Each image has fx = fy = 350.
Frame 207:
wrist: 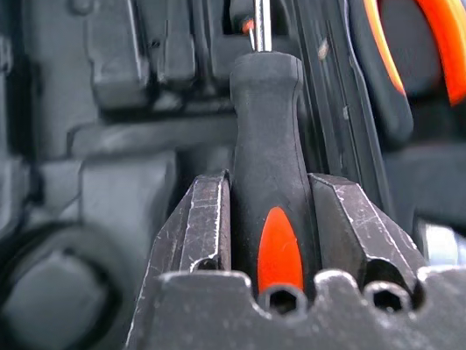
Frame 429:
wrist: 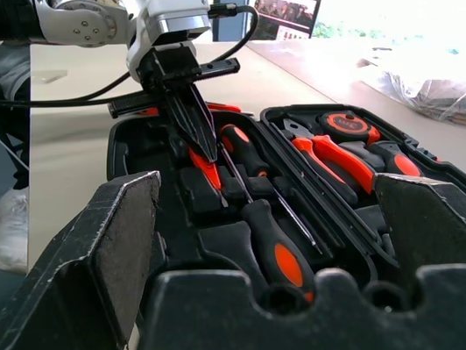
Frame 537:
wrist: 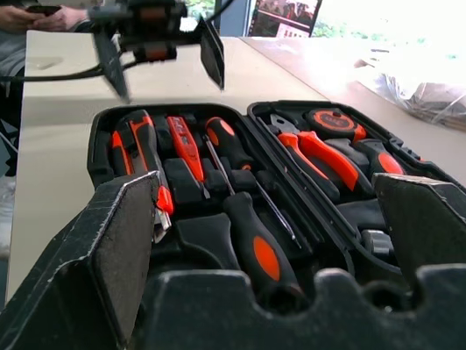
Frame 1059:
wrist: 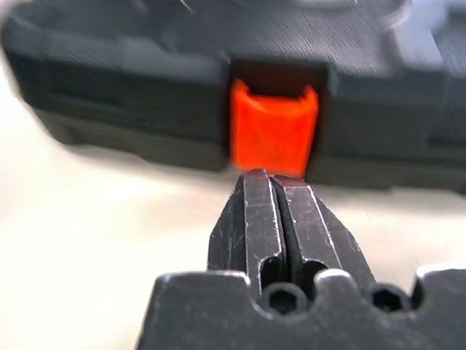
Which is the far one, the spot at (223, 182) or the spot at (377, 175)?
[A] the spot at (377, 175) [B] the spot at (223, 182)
[B]
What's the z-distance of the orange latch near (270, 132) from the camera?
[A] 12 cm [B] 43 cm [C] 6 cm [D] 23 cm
[A]
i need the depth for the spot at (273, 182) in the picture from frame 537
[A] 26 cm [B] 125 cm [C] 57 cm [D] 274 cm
[A]
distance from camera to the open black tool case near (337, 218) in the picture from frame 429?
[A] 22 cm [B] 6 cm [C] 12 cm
[A]
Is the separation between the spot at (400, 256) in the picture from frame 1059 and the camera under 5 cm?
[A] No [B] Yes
[A]
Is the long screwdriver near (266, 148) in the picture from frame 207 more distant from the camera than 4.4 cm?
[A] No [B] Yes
[B]
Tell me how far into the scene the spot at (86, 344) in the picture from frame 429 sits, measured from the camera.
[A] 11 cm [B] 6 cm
[B]
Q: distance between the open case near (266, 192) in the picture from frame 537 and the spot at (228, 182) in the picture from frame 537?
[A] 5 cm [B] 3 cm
[B]
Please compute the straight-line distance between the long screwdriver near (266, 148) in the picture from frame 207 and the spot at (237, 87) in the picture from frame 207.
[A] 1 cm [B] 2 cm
[B]
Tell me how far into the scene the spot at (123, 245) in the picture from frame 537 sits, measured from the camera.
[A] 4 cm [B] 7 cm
[B]
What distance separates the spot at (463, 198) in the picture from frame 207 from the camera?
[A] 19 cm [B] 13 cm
[B]
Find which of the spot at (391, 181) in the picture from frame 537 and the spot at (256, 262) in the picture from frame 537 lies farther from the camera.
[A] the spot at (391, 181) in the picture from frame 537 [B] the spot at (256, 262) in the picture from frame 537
[B]
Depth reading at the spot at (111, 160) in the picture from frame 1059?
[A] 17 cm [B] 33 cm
[A]
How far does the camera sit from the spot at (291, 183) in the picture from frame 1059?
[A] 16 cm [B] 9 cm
[B]
